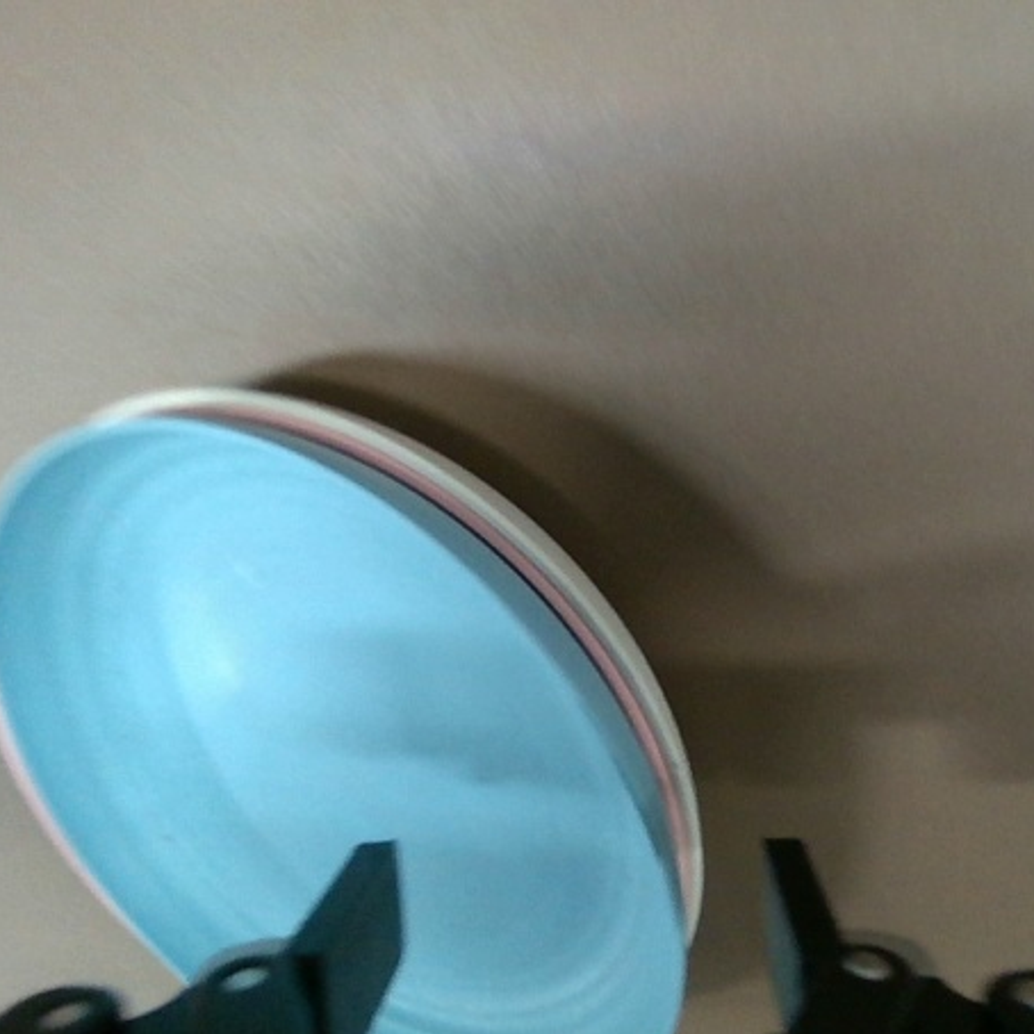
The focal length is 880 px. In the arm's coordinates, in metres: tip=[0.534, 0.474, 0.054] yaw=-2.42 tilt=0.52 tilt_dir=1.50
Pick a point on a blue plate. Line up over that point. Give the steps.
Blue plate: pixel (317, 729)
Spot straight below the gripper: (620, 805)
Gap right in the image ≈ -0.076 m
Gap up in the image ≈ -0.002 m
Image right, in the arm's axes = (cos(yaw), sin(yaw)) = (cos(-2.42), sin(-2.42)) = (-0.751, -0.661)
Image up, in the arm's axes = (-sin(yaw), cos(yaw)) = (0.661, -0.751)
Move = gap right · image right + gap up · image up = -0.076 · (-0.751, -0.661) + (-0.002) · (0.661, -0.751) = (0.056, 0.052) m
Target = tip + move = (0.534, 0.474) + (0.056, 0.052) = (0.590, 0.526) m
Length of the move = √(0.056² + 0.052²) = 0.076 m
Lined up already (within 0.02 m)? 0.076 ≥ 0.02, so no
